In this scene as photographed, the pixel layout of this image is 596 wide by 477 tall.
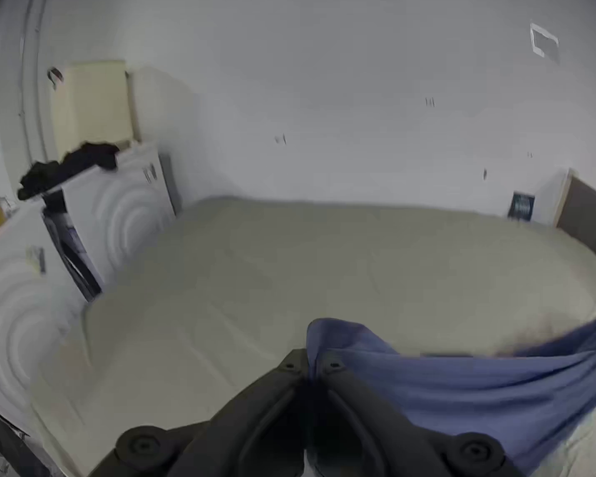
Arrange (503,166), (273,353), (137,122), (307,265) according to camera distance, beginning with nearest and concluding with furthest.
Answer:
(273,353)
(307,265)
(503,166)
(137,122)

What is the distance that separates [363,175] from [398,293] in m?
0.640

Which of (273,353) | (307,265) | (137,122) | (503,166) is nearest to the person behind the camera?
(273,353)

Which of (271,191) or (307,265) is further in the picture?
(271,191)

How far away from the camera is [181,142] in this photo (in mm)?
1066

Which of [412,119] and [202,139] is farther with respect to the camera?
[202,139]

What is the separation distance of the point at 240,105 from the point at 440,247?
98.9 centimetres

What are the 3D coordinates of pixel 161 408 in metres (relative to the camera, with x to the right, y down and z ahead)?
(-0.253, 0.299, 0.305)

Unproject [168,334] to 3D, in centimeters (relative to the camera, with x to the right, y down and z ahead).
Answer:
(-29.4, 20.8, 45.0)

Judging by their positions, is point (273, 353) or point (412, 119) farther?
point (412, 119)

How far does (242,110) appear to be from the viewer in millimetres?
949

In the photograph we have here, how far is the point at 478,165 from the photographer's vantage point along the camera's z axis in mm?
855

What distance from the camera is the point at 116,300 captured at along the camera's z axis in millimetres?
540

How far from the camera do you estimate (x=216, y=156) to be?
108.1cm

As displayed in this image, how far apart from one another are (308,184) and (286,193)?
0.114 m

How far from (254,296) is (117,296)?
0.432 m

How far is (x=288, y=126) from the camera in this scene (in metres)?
0.956

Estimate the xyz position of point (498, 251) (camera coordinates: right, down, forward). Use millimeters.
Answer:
(708, 34, 634)

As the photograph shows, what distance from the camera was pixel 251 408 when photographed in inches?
2.45

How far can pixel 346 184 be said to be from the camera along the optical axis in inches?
40.94

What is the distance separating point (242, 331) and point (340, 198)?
79.1 centimetres

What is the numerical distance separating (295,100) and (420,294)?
874 millimetres

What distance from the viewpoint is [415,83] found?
75.8 cm
